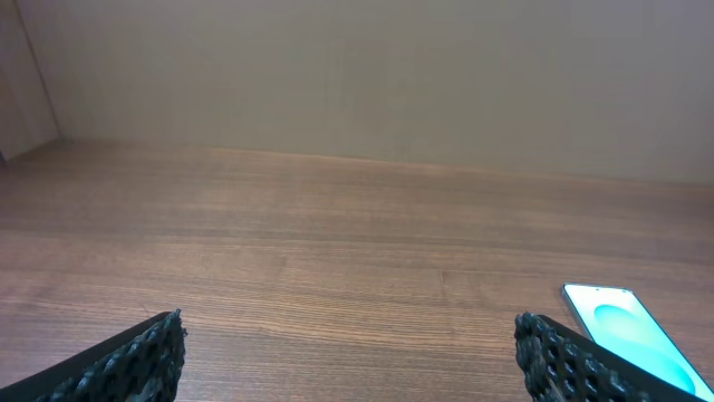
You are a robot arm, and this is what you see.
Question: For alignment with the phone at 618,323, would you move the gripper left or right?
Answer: Right

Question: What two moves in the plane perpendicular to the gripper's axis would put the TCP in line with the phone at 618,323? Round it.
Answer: Right by 0.24 m; down by 0.17 m

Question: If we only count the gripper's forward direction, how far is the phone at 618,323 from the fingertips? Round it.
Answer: Approx. 0.18 m

